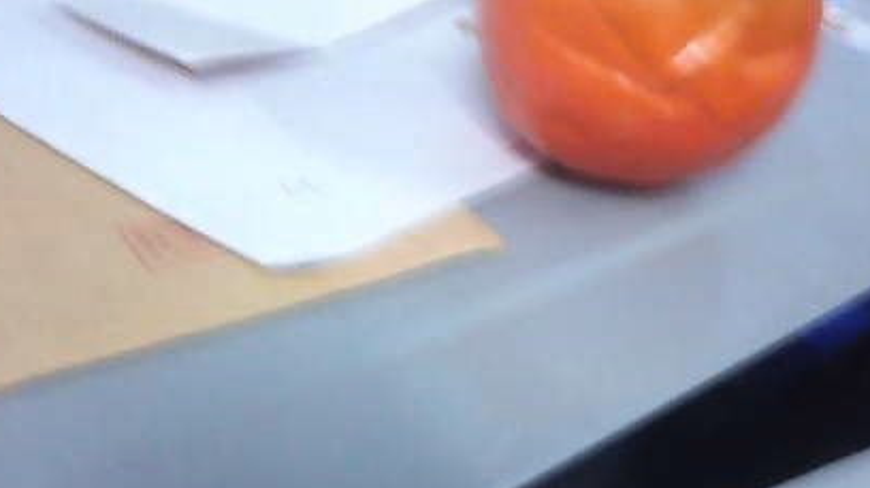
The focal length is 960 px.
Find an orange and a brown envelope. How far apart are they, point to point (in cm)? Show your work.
Orange: pixel (655, 1), depth ≈ 18.2 cm
Brown envelope: pixel (7, 233), depth ≈ 17.3 cm
Offset across the image ≈ 12.5 cm
Depth offset = 18.2 − 17.3 = 0.9 cm
Distance = √(offset across the image² + depth offset²) = √(12.5² + 0.9²) = 12.5 cm
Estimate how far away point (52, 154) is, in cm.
19.4
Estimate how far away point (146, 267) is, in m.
0.173
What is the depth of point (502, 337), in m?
0.178
